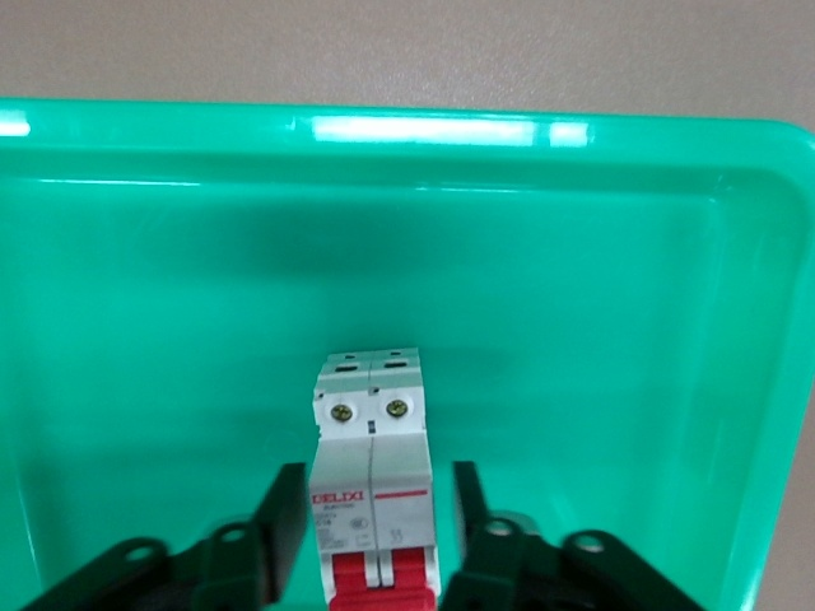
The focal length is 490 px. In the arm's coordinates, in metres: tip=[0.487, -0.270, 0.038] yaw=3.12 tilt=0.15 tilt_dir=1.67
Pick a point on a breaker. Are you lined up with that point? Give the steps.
Breaker: pixel (372, 474)
Where the gripper would land: (378, 486)
Gap right in the picture ≈ 0.000 m
Gap up in the picture ≈ 0.016 m
Picture right, in the arm's axes = (cos(yaw), sin(yaw)) = (cos(3.12), sin(3.12)) = (-1.000, 0.022)
Picture up, in the arm's axes = (-sin(yaw), cos(yaw)) = (-0.022, -1.000)
Move = gap right × picture right + gap up × picture up = 0.000 × (-1.000, 0.022) + 0.016 × (-0.022, -1.000) = (0.000, -0.016) m
New position = tip + move = (0.487, -0.270) + (0.000, -0.016) = (0.487, -0.286) m
Length of the move = √(0.000² + (-0.016)²) = 0.016 m
Lined up (within 0.02 m)? 0.016 < 0.02, so yes
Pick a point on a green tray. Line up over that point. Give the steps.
Green tray: pixel (595, 279)
Where the gripper would land: (378, 486)
Gap right in the picture ≈ 0.084 m
Gap up in the picture ≈ 0.061 m
Picture right, in the arm's axes = (cos(yaw), sin(yaw)) = (cos(3.12), sin(3.12)) = (-1.000, 0.022)
Picture up, in the arm's axes = (-sin(yaw), cos(yaw)) = (-0.022, -1.000)
Move = gap right × picture right + gap up × picture up = 0.084 × (-1.000, 0.022) + 0.061 × (-0.022, -1.000) = (-0.085, -0.059) m
New position = tip + move = (0.487, -0.270) + (-0.085, -0.059) = (0.402, -0.329) m
Length of the move = √((-0.085)² + (-0.059)²) = 0.103 m
Lined up to begin with (within 0.02 m)? 0.103 ≥ 0.02, so no
